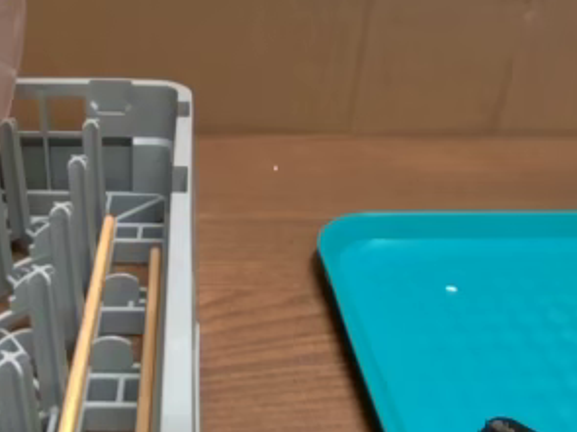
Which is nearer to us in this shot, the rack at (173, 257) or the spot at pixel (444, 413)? The closer one is the rack at (173, 257).
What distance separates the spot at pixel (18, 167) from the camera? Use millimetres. About 388 mm.
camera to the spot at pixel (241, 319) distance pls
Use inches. 14.9 in, roughly.
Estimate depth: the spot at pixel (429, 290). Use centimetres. The depth is 42.4 cm.
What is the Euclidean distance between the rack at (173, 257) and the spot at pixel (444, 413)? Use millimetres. 172 mm
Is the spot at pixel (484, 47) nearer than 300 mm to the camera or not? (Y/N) N
